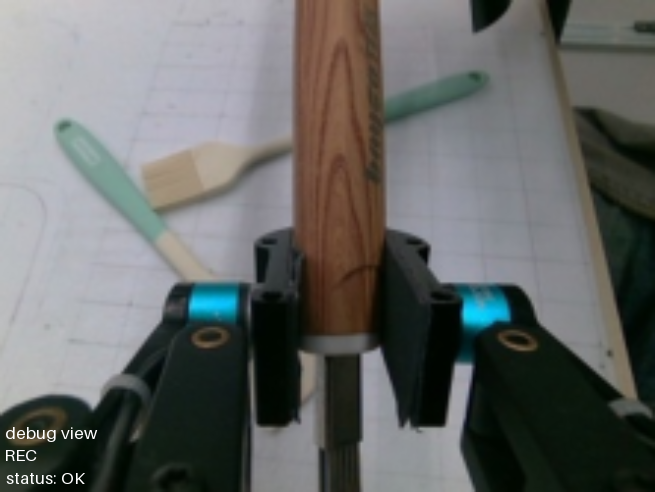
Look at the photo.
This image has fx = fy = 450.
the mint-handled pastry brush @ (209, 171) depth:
23.0 centimeters
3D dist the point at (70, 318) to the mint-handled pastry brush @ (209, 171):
9.9 centimeters
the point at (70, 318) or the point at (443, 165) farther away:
the point at (443, 165)
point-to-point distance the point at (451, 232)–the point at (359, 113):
15.5 centimeters
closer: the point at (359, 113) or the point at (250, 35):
the point at (359, 113)
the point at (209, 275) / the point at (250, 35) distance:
16.8 centimeters
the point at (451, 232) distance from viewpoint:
22.5 centimeters
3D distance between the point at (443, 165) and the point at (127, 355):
18.4 centimeters
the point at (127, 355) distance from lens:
19.5 centimeters
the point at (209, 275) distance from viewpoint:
21.1 centimeters
